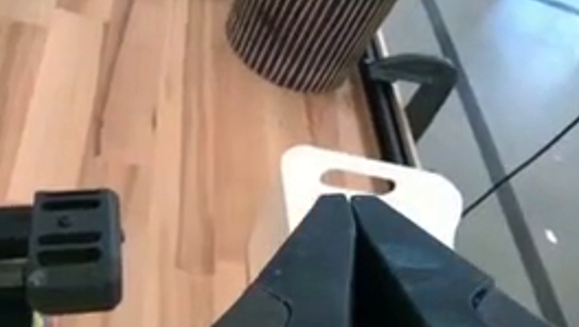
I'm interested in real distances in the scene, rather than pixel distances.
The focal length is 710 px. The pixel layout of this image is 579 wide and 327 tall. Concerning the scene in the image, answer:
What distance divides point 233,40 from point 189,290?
0.265m

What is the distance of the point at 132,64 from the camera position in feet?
1.911

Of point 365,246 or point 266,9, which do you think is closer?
point 365,246

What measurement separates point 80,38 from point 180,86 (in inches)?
3.57

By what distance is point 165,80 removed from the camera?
58.5 centimetres

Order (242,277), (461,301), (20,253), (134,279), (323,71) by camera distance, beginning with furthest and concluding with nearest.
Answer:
1. (323,71)
2. (242,277)
3. (134,279)
4. (20,253)
5. (461,301)

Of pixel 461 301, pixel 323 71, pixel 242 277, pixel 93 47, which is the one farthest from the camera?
pixel 323 71

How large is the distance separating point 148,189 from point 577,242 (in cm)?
191.5

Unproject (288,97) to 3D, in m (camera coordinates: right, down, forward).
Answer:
(-0.001, -0.060, 0.637)

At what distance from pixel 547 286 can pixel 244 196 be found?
1635 mm

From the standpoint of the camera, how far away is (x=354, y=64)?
654 mm

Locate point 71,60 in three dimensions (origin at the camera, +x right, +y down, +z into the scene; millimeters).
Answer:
(-172, -81, 556)

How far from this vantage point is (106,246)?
27.4 centimetres

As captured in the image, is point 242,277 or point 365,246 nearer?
point 365,246

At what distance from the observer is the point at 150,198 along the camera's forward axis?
50.0 centimetres

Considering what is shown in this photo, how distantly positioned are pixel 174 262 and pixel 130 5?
26.8 centimetres

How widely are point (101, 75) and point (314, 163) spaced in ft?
0.647

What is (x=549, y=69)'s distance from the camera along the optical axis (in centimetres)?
283.2

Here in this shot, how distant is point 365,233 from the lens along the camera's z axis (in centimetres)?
9.1

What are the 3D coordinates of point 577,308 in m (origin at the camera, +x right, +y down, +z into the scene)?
(0.774, 0.385, 1.955)

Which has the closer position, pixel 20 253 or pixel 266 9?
pixel 20 253

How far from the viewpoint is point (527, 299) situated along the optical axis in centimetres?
190.3

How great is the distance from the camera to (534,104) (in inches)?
102.11
